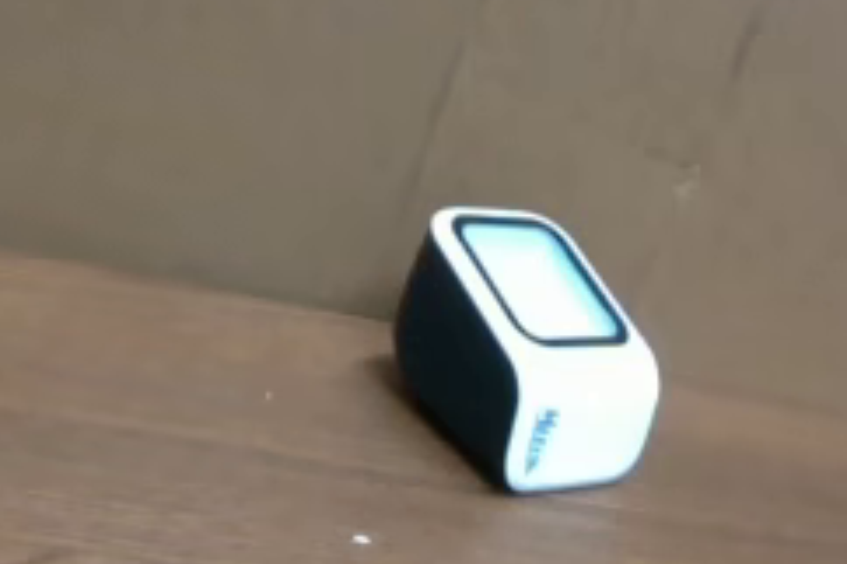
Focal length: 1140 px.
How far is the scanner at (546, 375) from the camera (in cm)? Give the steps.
Physical span ~ 14.1 cm
Endpoints: (421, 250), (634, 463)
Span in the image = sqrt((634 - 421)**2 + (463 - 250)**2) = 301 px
Distance = focal length * physical span / span in the image = 1140 * 14.1 / 301 = 53.4 cm
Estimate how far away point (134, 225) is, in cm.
61.8
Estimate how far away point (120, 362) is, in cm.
52.7
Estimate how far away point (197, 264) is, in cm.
63.0
